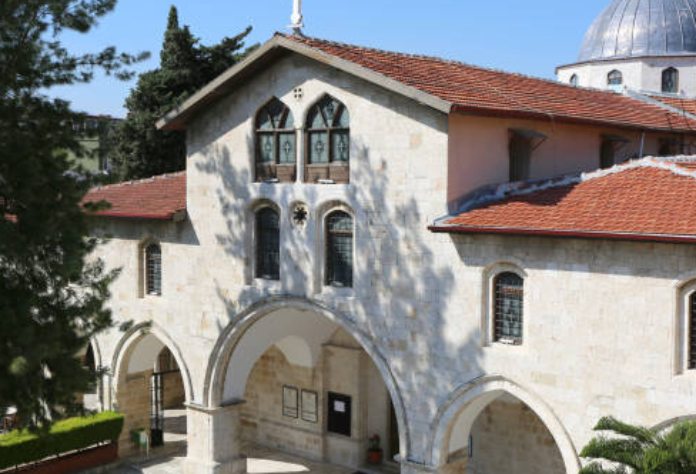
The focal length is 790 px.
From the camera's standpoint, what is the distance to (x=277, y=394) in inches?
842

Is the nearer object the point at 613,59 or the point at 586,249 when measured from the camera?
the point at 586,249

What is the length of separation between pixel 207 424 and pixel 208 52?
19.6 meters

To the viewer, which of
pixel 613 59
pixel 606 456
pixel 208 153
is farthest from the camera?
pixel 613 59

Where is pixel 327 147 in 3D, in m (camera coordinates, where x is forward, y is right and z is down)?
(15.54, -0.41, -1.75)

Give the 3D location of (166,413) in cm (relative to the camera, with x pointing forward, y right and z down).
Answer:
(2503, -573, 554)

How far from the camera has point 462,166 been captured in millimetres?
14213

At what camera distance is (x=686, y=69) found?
28.7 meters

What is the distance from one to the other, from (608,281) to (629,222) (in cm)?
98

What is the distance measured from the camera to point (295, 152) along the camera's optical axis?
1602 centimetres

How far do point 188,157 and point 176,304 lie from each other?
3.48 metres

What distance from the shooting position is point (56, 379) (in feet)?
41.7

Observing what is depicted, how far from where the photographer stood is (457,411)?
1396cm

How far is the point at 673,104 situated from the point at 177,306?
1579 centimetres

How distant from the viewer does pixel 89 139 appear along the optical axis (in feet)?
45.4

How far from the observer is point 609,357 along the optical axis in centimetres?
1216

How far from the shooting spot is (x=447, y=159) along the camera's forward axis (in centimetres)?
1390

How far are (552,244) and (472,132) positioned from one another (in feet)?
9.39

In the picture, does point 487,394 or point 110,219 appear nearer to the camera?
point 487,394

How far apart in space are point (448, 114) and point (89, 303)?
6.91m

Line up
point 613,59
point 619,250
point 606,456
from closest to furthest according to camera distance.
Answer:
point 606,456, point 619,250, point 613,59

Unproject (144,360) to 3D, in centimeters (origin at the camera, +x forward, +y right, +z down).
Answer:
(2081, -533, 323)

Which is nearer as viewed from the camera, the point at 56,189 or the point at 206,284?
the point at 56,189
